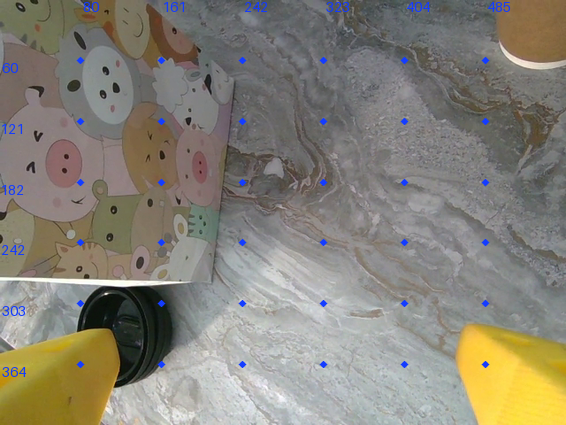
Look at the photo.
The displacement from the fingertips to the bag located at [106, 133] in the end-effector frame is 11.3 centimeters left, 2.5 centimeters up and 15.0 centimeters forward.
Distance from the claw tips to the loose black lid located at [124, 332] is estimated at 29.0 centimeters.
